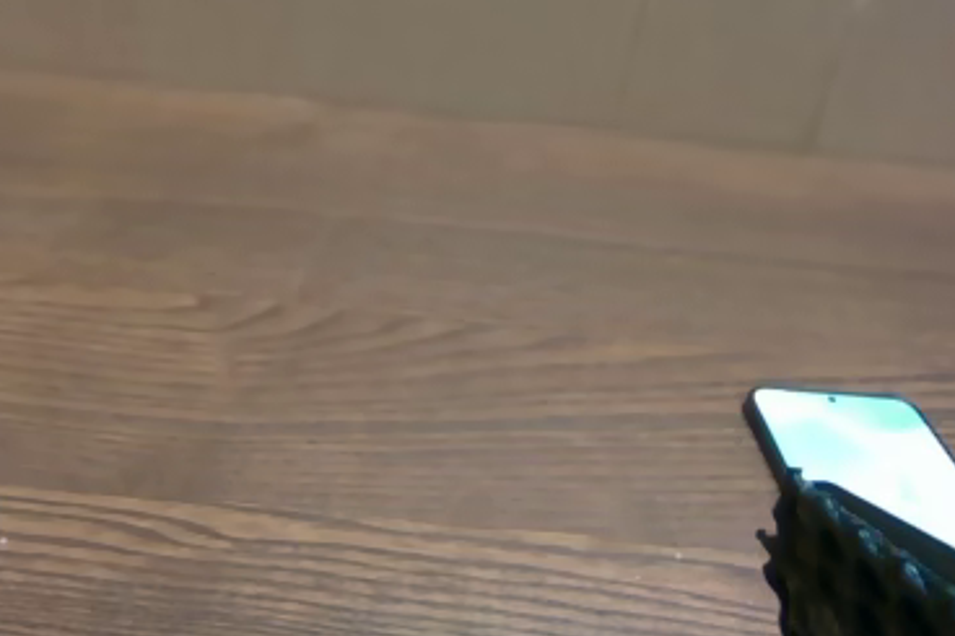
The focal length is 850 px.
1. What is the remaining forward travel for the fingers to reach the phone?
About 0.200 m.
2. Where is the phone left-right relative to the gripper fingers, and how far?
Right: 0.196 m.
